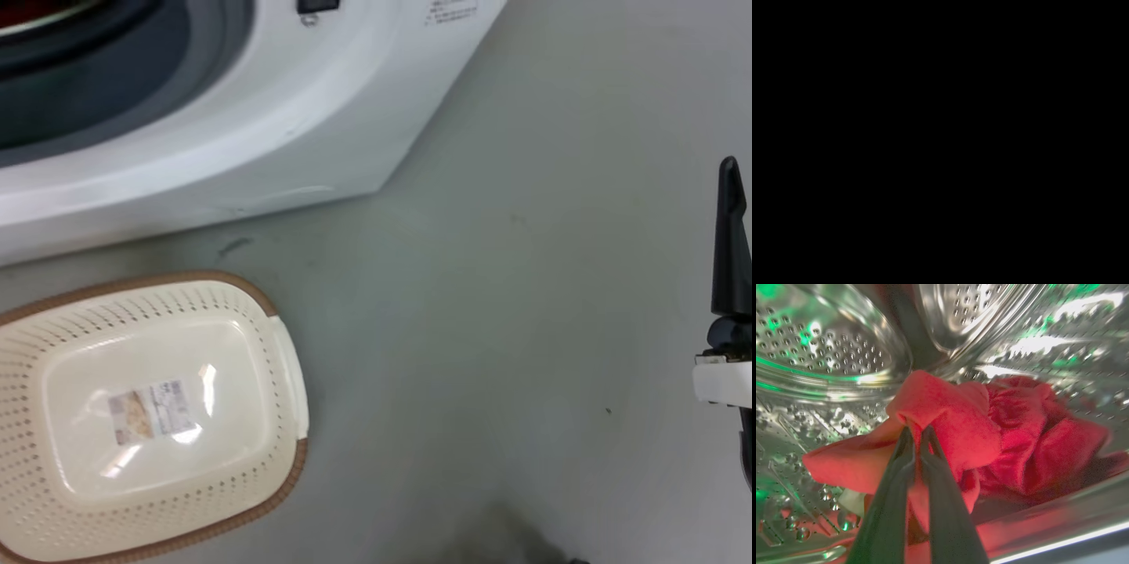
In this photo, of the spot at pixel 932,360 and the spot at pixel 954,294, the more distant one is the spot at pixel 932,360.
Between the spot at pixel 866,315 and the spot at pixel 1126,544, the one that lies farther from the camera is the spot at pixel 866,315.
The spot at pixel 881,319 is at a depth of 29.0 centimeters.
